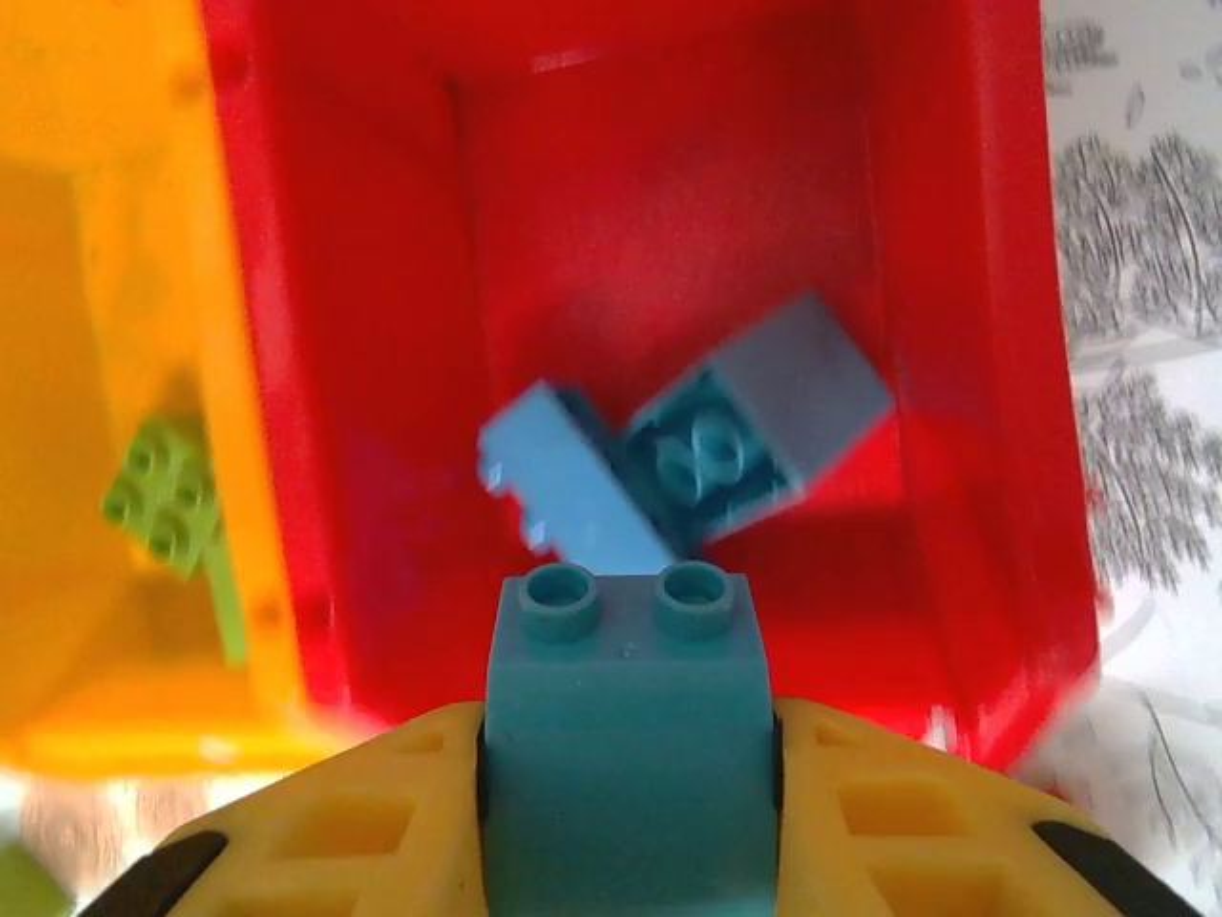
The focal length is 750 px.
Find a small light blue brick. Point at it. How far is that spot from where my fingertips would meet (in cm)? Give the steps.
Where the fingertips would meet: at (626, 742), depth: about 9.3 cm
Small light blue brick: at (545, 449), depth: about 15.7 cm
Ahead = object depth - fingertip depth = 15.7 - 9.3 = 6.4 cm
Right of the fingertips: about -1.6 cm
Down from the fingertips: about -3.7 cm
Distance = sqrt(ahead^2 + right^2 + down^2) = sqrt(6.4^2 + (-1.6)^2 + (-3.7)^2) = 7.6 cm
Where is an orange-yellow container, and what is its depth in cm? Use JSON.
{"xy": [121, 291], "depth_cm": 21.2}
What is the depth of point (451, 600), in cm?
15.8
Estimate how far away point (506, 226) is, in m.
0.19
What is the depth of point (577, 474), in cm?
15.6
